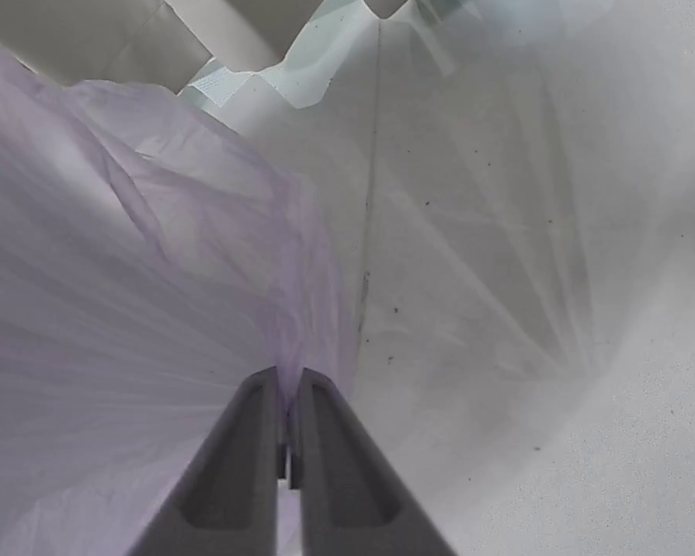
the spot at (408, 10) depth value ... 259 mm
the spot at (30, 52) camera range ... 274 mm
3D distance between the spot at (348, 204) and the spot at (475, 236) ... 78 mm
foreground pick, the spot at (339, 158) vs the spot at (475, 236) ... the spot at (475, 236)
